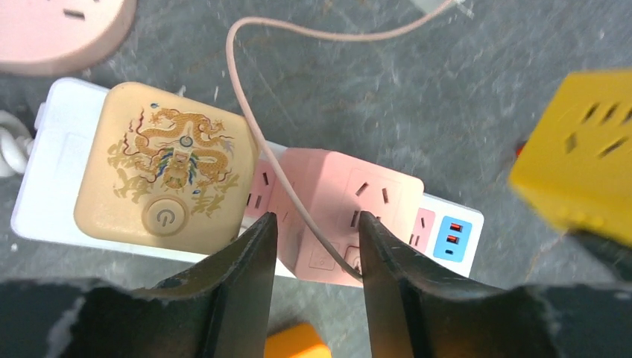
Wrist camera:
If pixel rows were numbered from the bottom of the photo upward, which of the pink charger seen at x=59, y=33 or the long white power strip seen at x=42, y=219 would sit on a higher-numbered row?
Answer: the pink charger
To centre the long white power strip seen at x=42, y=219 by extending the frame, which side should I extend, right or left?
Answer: left
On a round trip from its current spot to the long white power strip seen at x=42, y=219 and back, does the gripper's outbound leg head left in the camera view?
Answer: yes
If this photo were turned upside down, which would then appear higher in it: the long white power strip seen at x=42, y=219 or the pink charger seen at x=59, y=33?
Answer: the long white power strip
